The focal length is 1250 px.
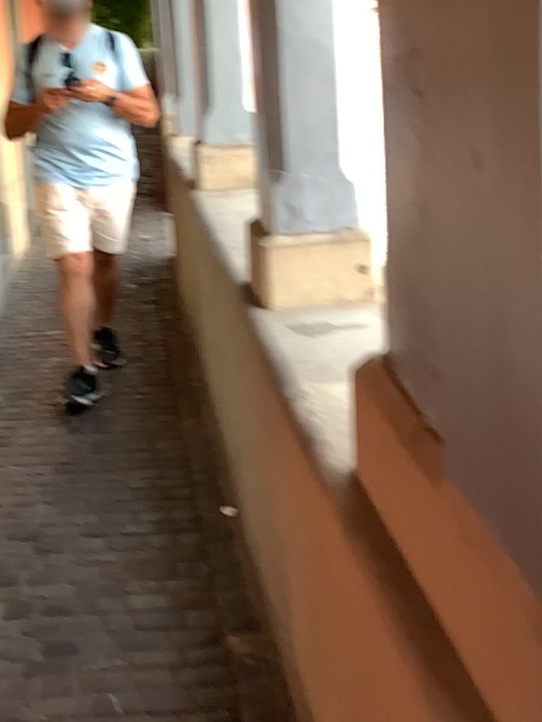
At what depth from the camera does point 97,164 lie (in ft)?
15.1

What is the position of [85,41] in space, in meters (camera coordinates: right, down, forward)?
(-0.69, -1.20, 4.55)

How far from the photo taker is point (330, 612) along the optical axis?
2.05 meters

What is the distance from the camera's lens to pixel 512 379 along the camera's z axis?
1181 millimetres

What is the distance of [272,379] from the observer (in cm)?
273

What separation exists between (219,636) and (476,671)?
161 centimetres

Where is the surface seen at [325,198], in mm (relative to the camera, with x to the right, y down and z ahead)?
(130, -391, 3006)

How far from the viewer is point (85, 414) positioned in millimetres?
4453

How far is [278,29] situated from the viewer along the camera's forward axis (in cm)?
291

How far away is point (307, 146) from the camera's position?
9.89 feet

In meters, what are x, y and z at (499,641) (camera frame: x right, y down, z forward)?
(0.23, 0.28, 1.29)

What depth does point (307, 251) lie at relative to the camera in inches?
121

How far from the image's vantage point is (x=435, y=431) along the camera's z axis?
157cm
